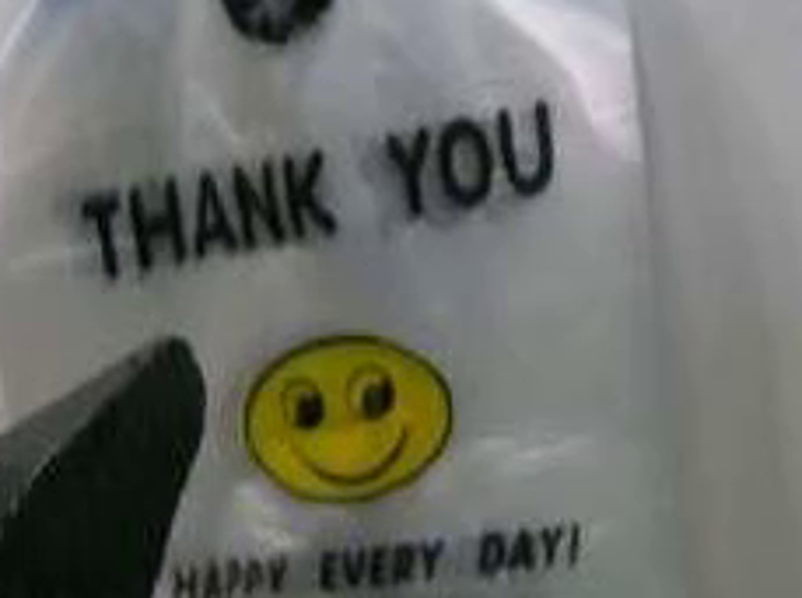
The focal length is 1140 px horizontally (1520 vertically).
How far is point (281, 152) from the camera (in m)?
0.536
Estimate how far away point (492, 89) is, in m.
0.509
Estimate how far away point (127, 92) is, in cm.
54.6
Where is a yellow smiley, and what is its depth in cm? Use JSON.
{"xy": [348, 417], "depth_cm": 55.1}
